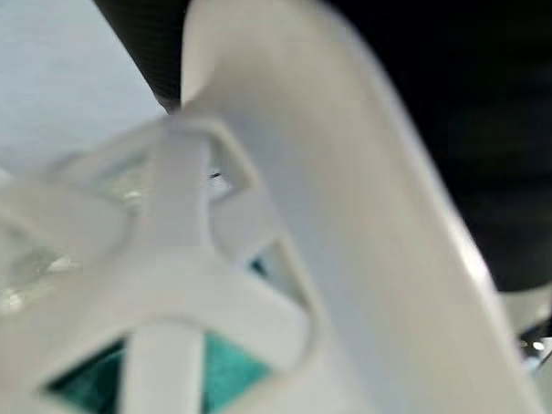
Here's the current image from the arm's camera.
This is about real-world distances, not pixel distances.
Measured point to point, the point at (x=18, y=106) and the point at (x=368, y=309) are 56 cm apart.
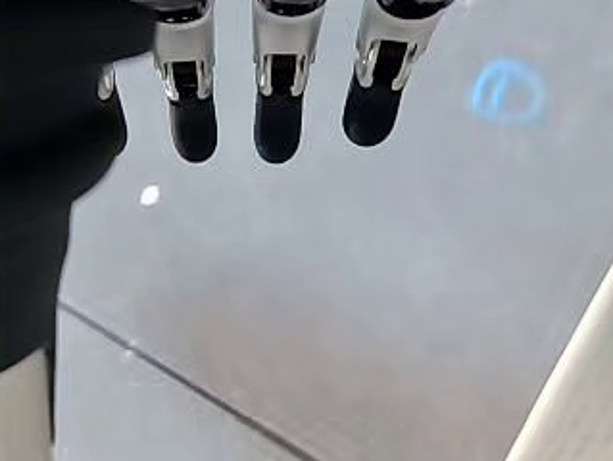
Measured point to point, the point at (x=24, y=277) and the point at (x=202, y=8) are 9 cm apart.
